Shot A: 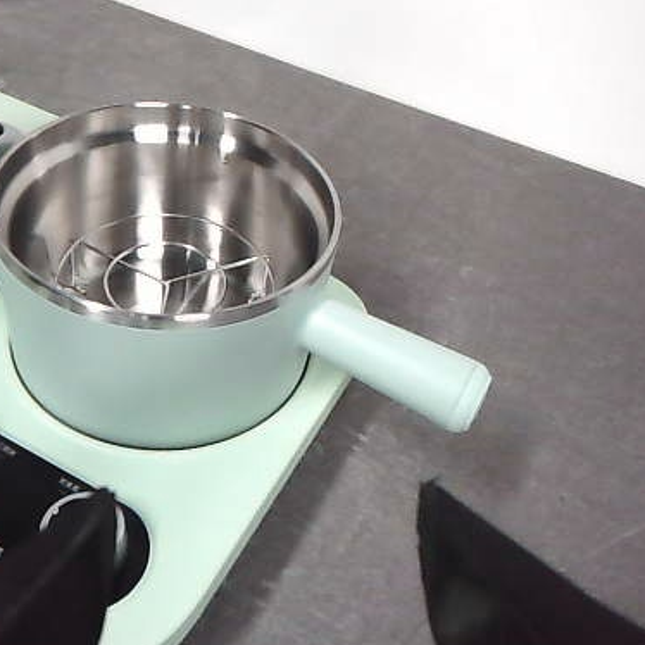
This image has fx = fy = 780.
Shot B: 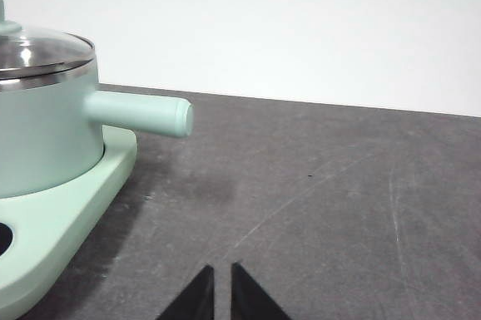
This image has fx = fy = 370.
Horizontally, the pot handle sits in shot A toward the right.
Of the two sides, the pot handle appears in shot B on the left.
